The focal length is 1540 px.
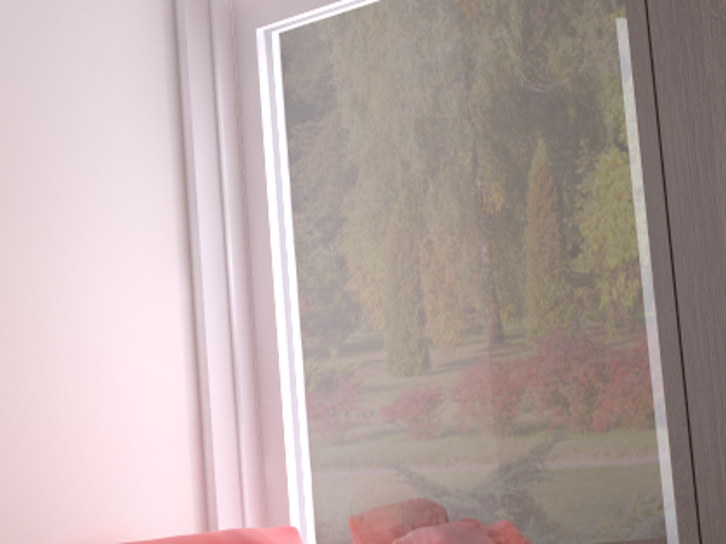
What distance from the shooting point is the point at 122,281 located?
2.77 metres

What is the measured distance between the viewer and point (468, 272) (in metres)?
2.57

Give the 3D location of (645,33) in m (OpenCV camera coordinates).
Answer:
(0.27, -0.23, 1.47)

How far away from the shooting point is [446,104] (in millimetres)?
2608

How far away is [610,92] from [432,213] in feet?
1.35

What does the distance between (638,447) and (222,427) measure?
0.86 m

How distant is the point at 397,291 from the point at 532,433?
0.38 m

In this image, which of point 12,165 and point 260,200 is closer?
point 12,165

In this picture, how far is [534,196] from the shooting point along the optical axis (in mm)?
2471

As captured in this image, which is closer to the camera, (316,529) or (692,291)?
(692,291)

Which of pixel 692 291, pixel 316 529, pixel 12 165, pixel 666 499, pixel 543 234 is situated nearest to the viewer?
pixel 692 291

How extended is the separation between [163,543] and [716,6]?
155cm

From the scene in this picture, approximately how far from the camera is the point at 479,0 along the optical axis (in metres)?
2.56

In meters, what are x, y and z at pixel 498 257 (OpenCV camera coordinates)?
(0.22, -0.02, 2.53)

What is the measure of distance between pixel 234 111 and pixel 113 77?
0.25m

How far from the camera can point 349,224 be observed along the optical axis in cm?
277

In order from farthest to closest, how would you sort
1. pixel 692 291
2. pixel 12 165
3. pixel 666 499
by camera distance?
1. pixel 12 165
2. pixel 666 499
3. pixel 692 291

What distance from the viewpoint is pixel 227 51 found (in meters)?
2.95

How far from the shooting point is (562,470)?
243 cm

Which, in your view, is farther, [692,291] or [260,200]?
[260,200]

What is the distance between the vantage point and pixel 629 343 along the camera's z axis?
7.68 feet

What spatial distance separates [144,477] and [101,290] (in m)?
0.34

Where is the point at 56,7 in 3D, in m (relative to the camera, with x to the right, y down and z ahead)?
(-0.54, -0.47, 2.74)
